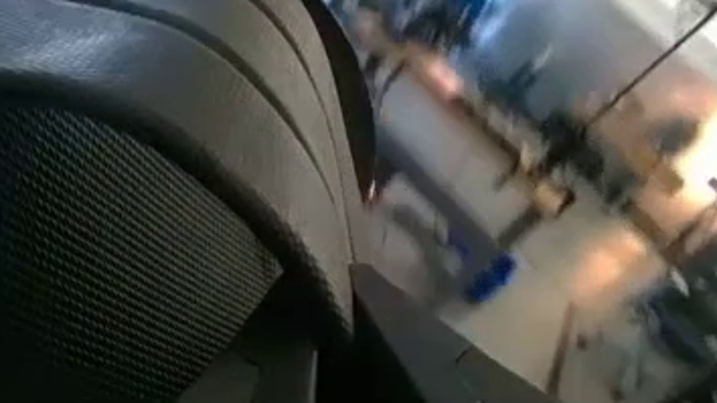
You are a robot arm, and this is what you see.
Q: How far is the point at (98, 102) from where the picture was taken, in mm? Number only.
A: 72
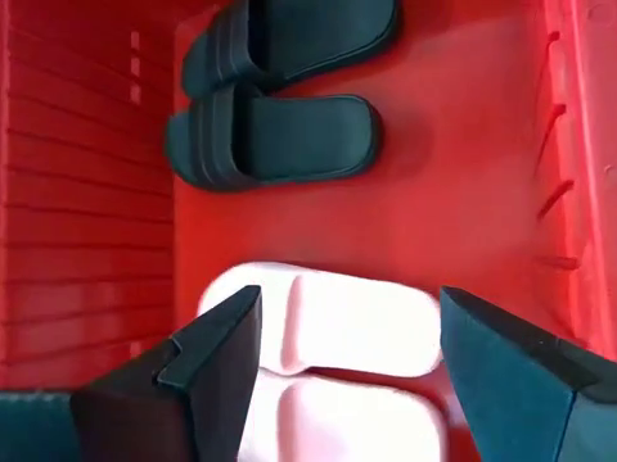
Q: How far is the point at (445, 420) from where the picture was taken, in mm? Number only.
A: 354
